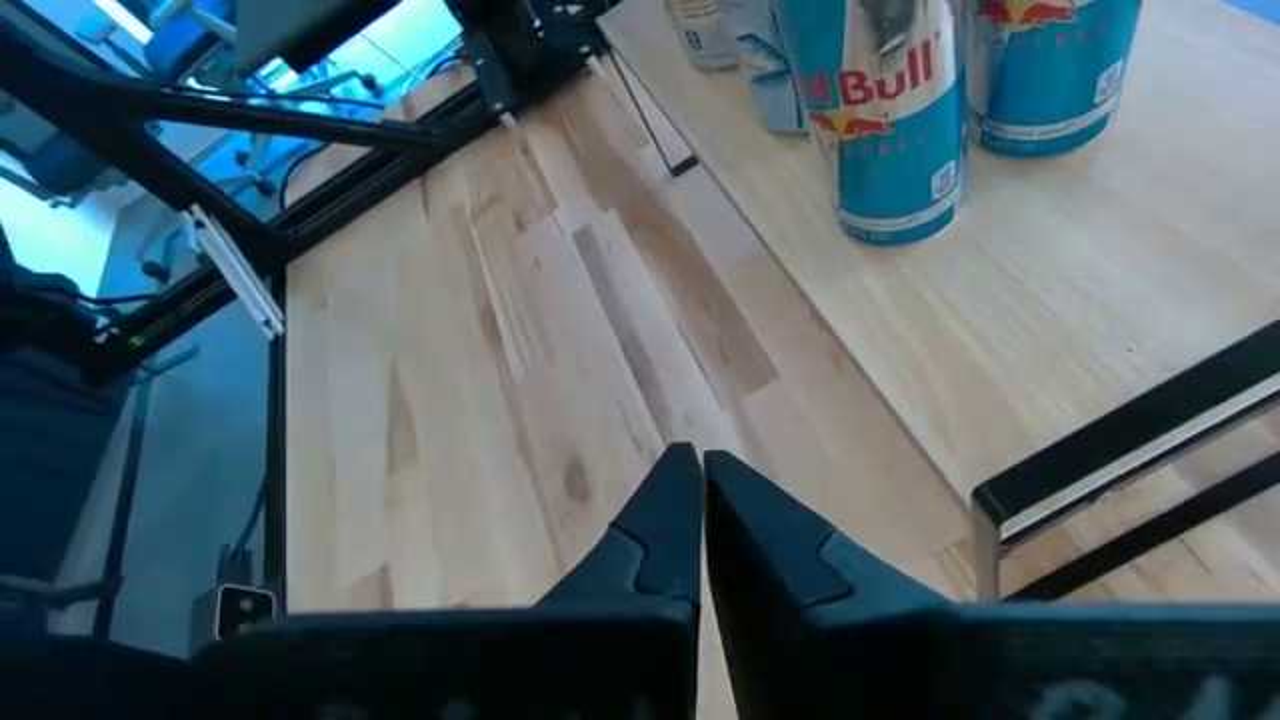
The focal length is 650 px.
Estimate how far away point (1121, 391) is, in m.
0.194
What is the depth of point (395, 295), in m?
0.626
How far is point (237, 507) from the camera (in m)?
1.943
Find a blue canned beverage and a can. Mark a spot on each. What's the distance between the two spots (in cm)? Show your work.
Blue canned beverage: at (877, 53), depth: about 18.0 cm
Can: at (1051, 47), depth: about 20.5 cm
Offset in the image plane: about 6.6 cm
Depth offset = 20.5 - 18.0 = 2.5 cm
Straight-line distance = sqrt(offset in the image plane^2 + depth offset^2) = sqrt(6.6^2 + 2.5^2) = 7.1 cm
